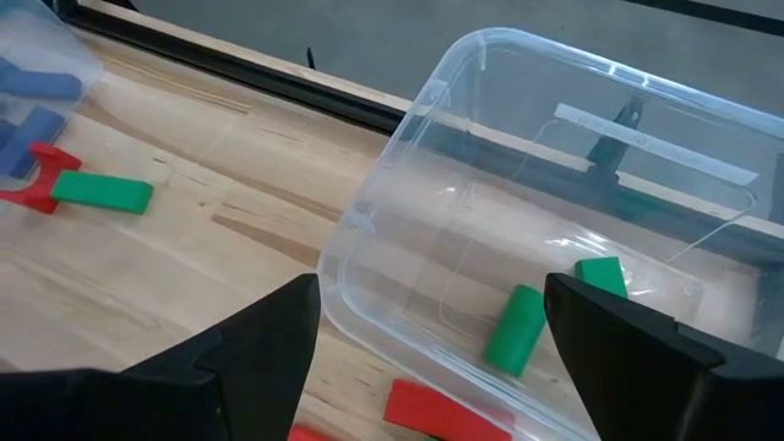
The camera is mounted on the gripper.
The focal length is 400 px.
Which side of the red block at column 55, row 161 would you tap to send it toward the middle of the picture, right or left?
left
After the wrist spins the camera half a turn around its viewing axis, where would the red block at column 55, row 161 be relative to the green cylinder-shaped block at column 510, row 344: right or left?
right
